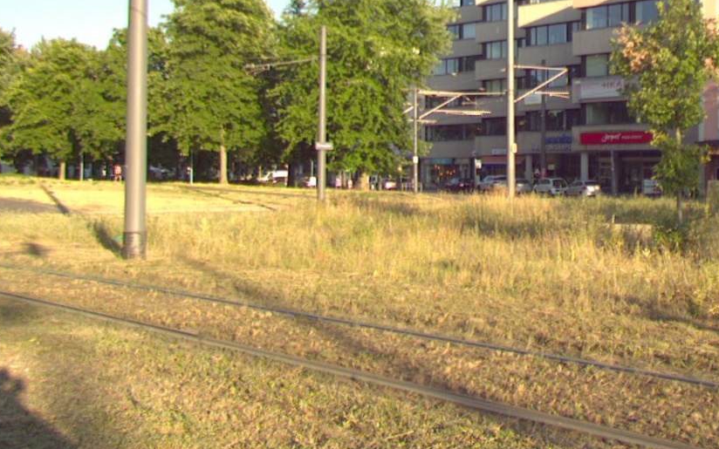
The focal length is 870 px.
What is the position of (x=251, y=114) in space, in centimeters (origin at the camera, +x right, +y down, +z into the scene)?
(-783, -799, 6612)

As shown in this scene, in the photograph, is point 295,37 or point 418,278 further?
point 295,37

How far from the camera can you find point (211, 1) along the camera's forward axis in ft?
219

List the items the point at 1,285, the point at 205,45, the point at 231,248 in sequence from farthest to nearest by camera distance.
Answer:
the point at 205,45, the point at 231,248, the point at 1,285

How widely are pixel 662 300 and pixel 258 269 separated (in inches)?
278

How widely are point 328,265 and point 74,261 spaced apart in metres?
4.94

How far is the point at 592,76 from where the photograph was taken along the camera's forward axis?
70.0 m

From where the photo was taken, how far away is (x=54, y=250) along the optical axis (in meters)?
19.9

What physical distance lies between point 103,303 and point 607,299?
20.2ft

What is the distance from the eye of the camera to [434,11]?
200 feet

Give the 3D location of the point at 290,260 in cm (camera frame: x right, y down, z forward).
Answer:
(-120, 60, 1613)

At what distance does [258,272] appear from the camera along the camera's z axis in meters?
14.7

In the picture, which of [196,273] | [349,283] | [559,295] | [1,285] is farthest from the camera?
[196,273]

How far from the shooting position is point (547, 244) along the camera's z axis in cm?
1764

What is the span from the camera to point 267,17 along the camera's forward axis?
66.8 meters

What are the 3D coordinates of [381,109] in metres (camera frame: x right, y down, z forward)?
(1.57, -7.62, 59.20)

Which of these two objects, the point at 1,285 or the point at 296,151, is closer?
the point at 1,285

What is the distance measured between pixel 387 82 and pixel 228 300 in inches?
1884

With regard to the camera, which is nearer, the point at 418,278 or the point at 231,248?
the point at 418,278

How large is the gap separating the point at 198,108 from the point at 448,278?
54.6m

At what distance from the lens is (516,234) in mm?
19808

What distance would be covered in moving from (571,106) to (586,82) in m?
6.85

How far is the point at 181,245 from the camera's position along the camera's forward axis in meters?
19.8
